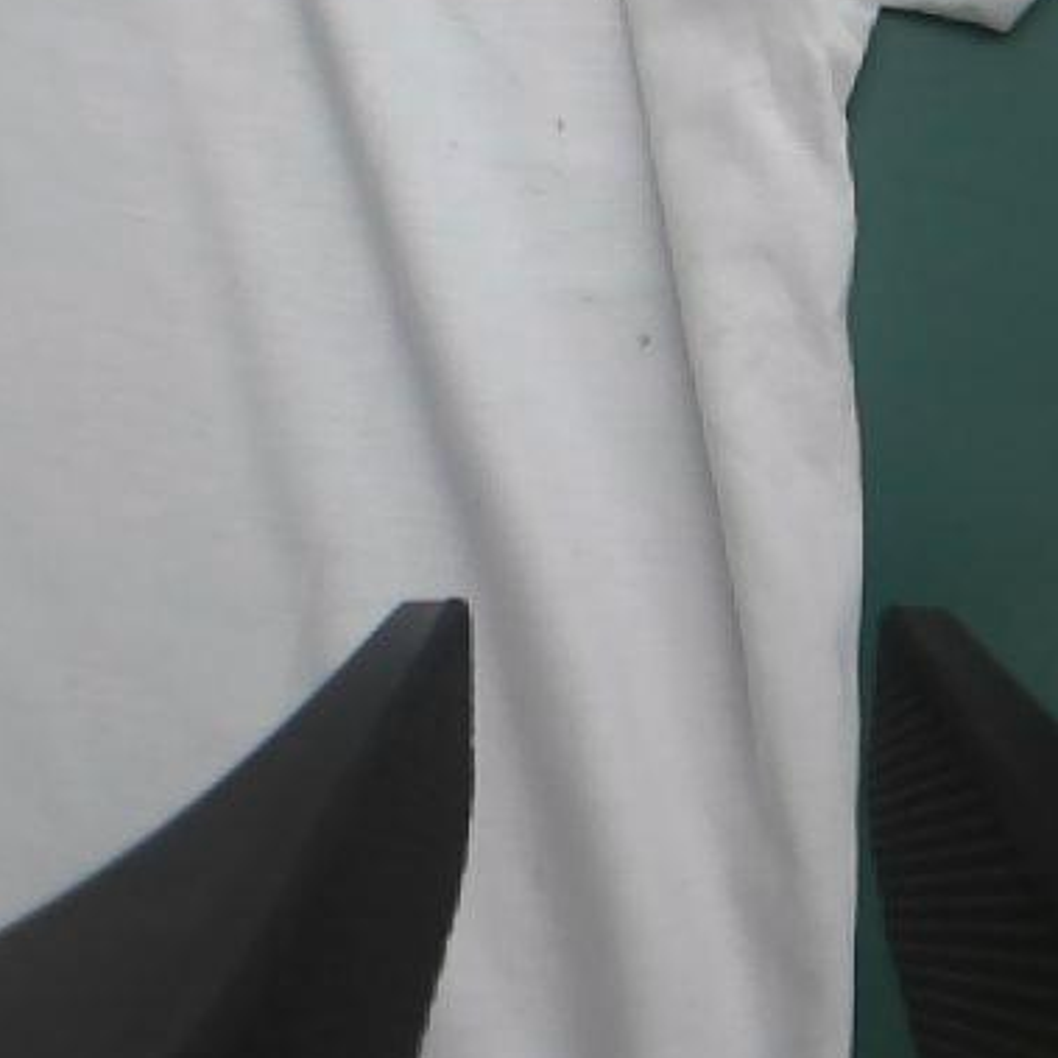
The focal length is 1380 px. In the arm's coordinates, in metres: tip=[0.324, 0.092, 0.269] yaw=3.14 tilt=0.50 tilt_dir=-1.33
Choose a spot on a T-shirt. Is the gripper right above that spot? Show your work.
T-shirt: at (308, 180)
Going straight down, the gripper lands at: (758, 599)
Gap right in the image ≈ -0.105 m
Gap up in the image ≈ 0.092 m
Image right, in the arm's axes = (cos(yaw), sin(yaw)) = (cos(3.14), sin(3.14)) = (-1.000, 0.002)
Image up, in the arm's axes = (-sin(yaw), cos(yaw)) = (-0.002, -1.000)
Move = gap right × image right + gap up × image up = -0.105 × (-1.000, 0.002) + 0.092 × (-0.002, -1.000) = (0.105, -0.092) m
New position = tip + move = (0.324, 0.092) + (0.105, -0.092) = (0.429, 0.000) m
Length of the move = √(0.105² + (-0.092)²) = 0.140 m
Lined up (within 0.02 m)? 0.140 ≥ 0.02, so no
